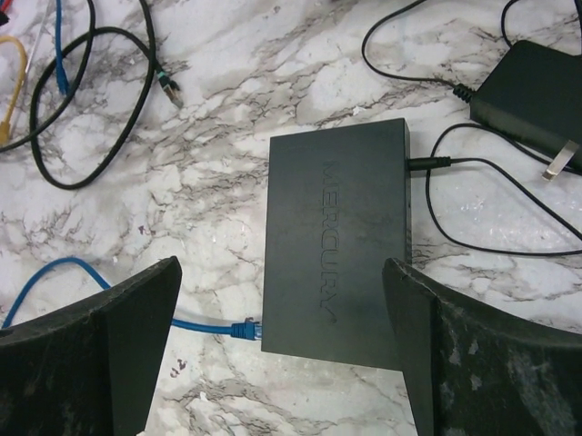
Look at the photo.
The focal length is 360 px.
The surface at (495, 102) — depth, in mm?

Around 203 mm

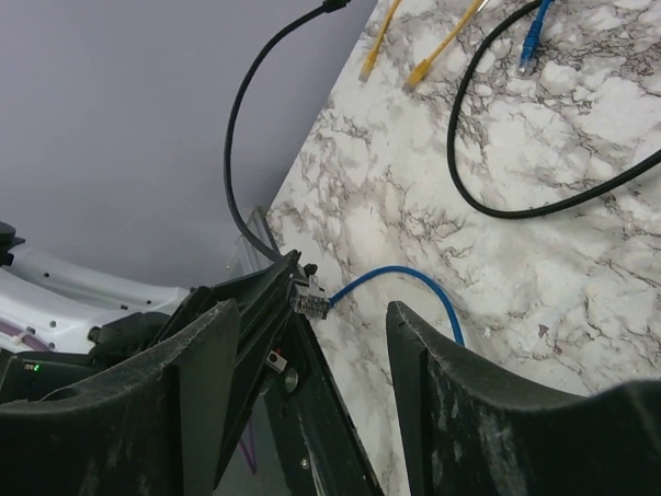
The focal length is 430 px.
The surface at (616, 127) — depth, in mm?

Around 298 mm

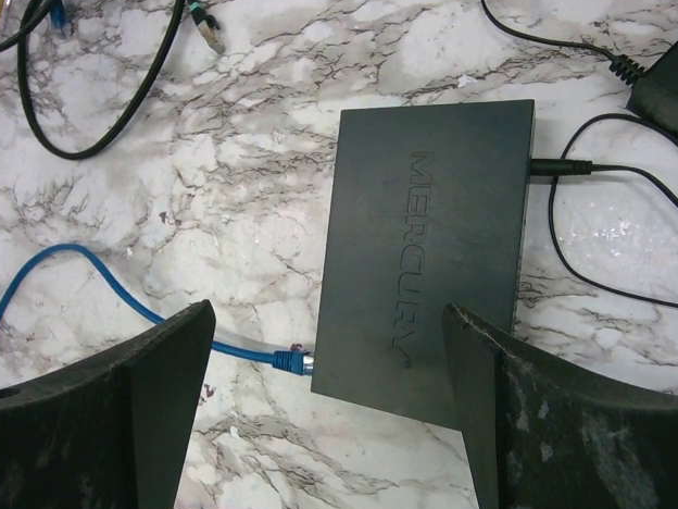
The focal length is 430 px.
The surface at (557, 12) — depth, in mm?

Around 215 mm

